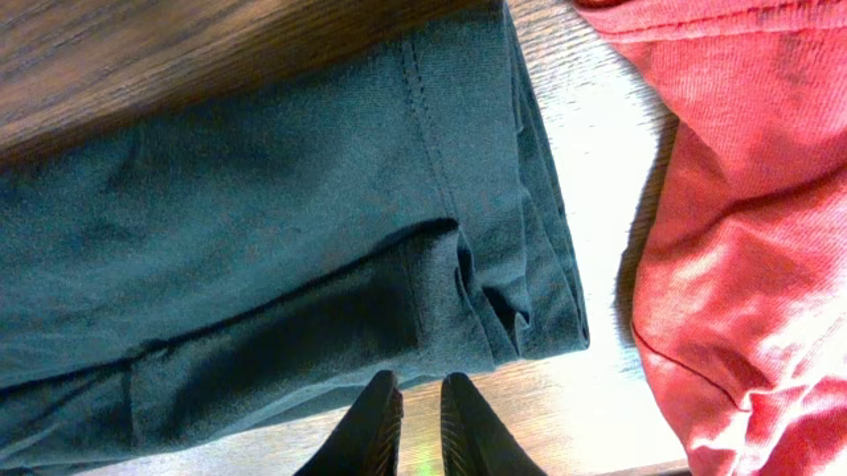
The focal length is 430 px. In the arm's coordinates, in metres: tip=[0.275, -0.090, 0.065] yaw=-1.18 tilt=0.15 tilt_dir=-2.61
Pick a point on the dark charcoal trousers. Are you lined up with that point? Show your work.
Dark charcoal trousers: at (298, 238)
Going straight down, the gripper lands at: (416, 240)
Error right in the picture: about -0.041 m
Error up in the picture: about -0.002 m
Picture right, in the arm's axes = (cos(yaw), sin(yaw)) = (cos(-1.18), sin(-1.18)) = (0.381, -0.925)
Picture up, in the arm's axes = (-sin(yaw), cos(yaw)) = (0.925, 0.381)
Move = error right * picture right + error up * picture up = -0.041 * (0.381, -0.925) + (-0.002) * (0.925, 0.381) = (-0.017, 0.037) m
Target = tip + move = (0.275, -0.090) + (-0.017, 0.037) = (0.258, -0.053) m
Distance to move = sqrt((-0.017)^2 + 0.037^2) = 0.041 m
Lined up (within 0.02 m)? 0.041 >= 0.02, so no
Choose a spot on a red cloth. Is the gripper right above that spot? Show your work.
Red cloth: at (739, 319)
Going straight down, the gripper lands at: (416, 240)
Error right in the picture: about 0.110 m
Error up in the picture: about -0.020 m
Picture right, in the arm's axes = (cos(yaw), sin(yaw)) = (cos(-1.18), sin(-1.18)) = (0.381, -0.925)
Picture up, in the arm's axes = (-sin(yaw), cos(yaw)) = (0.925, 0.381)
Move = error right * picture right + error up * picture up = 0.110 * (0.381, -0.925) + (-0.020) * (0.925, 0.381) = (0.023, -0.109) m
Target = tip + move = (0.275, -0.090) + (0.023, -0.109) = (0.298, -0.199) m
Distance to move = sqrt(0.023^2 + (-0.109)^2) = 0.111 m
Lined up (within 0.02 m)? 0.111 >= 0.02, so no
